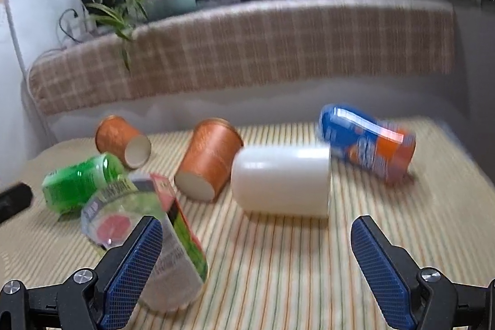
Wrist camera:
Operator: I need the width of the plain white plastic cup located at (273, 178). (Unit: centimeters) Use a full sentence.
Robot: For the plain white plastic cup located at (273, 178), the width is 6.7 cm.
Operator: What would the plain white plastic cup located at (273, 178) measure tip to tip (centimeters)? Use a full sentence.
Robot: The estimated length of the plain white plastic cup located at (273, 178) is 9.4 cm.
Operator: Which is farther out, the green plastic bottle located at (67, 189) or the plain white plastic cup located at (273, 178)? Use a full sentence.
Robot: For the green plastic bottle located at (67, 189) versus the plain white plastic cup located at (273, 178), the deeper object is the green plastic bottle.
